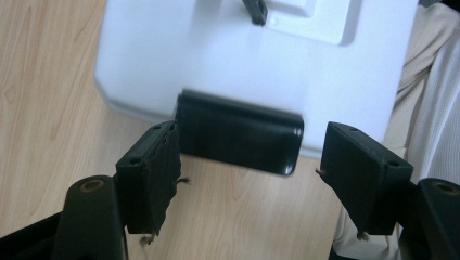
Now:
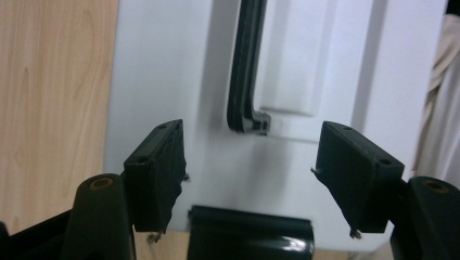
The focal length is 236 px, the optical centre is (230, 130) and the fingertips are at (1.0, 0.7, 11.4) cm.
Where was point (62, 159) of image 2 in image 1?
[54, 100]
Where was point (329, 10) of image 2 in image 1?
out of view
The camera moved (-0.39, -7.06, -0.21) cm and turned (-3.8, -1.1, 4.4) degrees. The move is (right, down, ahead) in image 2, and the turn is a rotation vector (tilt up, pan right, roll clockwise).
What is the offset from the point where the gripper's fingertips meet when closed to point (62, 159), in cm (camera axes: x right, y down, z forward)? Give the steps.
Match in image 1: (54, 100)
Lens distortion: small
Corrected for the turn = (54, 100) rotated by (3.8, 1.1, -4.4) degrees = (57, 98)
Disparity in y = 98 - 159 = -61 px
Pixels from centre = 98 - 130 = -32 px
Depth = (focal length · move down - pixels from centre · move ahead) / disparity = (236 · (-7.06) - (-32) · (-0.21)) / (-61) = (-1666.16 - 6.72) / (-61) = -1672.88 / (-61) = 27.4 cm
Right of the camera ≈ -19.6 cm
Down from the camera ≈ 3.5 cm
From the fingertips = (right, down, depth) - fingertips = (-19.6, 3.5, 27.4) - (1.0, 0.7, 11.4) = (-20.6, 2.8, 16.0) cm
Between the fingers? no
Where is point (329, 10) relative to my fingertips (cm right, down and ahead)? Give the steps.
Match in image 1: out of view, so can't triangulate
Depth by eye ≈ 12.5 cm
Right of the camera = (x - centre x) · depth / focal length = (329 - 230) · 12.5 / 236 = 5.2 cm
Down from the camera = (y - centre y) · depth / focal length = (10 - 130) · 12.5 / 236 = -6.4 cm
From the fingertips = (right, down, depth) - fingertips = (5.2, -6.4, 12.5) - (1.0, 0.7, 11.4) = (4.2, -7.1, 1.1) cm
Between the fingers? no
